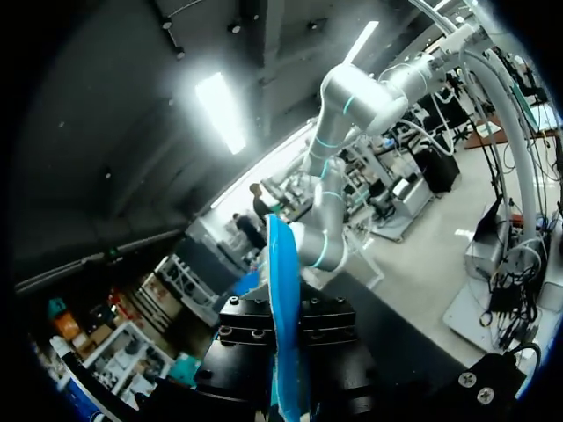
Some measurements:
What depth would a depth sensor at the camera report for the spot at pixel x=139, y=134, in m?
Around 1.76 meters.
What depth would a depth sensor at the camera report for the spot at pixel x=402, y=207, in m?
Around 1.69 meters.
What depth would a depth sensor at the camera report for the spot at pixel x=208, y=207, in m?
Around 4.82 meters.
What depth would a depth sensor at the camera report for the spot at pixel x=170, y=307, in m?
Around 3.04 meters.
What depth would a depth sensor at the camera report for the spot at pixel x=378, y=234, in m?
Around 1.96 meters.
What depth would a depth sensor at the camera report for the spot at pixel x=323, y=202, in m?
Around 0.53 meters.
